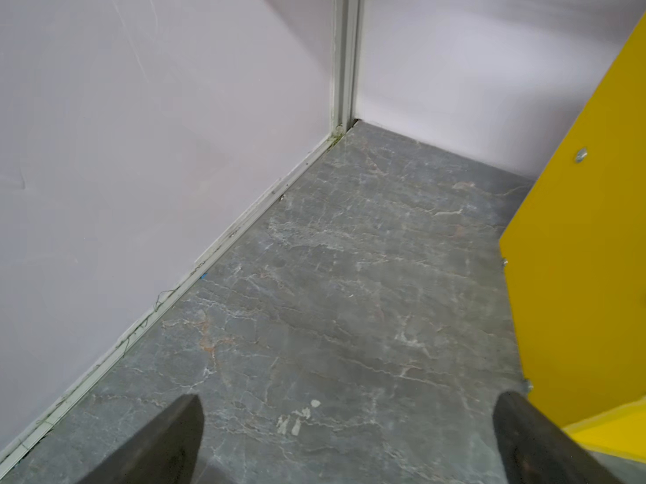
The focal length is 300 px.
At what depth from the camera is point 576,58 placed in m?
0.356

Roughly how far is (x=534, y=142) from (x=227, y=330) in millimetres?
490

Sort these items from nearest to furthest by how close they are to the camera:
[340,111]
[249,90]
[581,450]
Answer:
1. [581,450]
2. [249,90]
3. [340,111]

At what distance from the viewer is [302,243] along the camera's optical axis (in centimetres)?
35.3

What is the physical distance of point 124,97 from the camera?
0.244 meters

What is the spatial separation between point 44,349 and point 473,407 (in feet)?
1.142

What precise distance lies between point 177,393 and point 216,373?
0.032m

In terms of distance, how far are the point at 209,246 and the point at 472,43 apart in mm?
435

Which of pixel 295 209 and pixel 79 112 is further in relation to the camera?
pixel 295 209

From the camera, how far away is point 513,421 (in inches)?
3.19

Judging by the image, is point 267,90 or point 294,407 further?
point 267,90

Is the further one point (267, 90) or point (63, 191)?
point (267, 90)

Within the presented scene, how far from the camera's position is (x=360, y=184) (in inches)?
16.56

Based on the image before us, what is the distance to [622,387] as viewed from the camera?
0.156m

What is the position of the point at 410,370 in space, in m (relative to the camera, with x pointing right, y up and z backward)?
(0.079, -0.107, -0.260)

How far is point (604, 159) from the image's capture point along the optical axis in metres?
0.200

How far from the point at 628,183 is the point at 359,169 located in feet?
1.006

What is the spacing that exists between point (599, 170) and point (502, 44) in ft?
0.898

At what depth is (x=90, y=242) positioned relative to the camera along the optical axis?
25.5 cm

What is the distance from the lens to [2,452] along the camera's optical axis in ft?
0.793

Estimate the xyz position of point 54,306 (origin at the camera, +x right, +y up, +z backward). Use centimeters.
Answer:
(-20.8, -4.7, -24.6)

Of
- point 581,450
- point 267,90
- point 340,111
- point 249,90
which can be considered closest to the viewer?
point 581,450

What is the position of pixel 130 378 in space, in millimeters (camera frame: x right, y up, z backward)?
(-162, -109, -263)
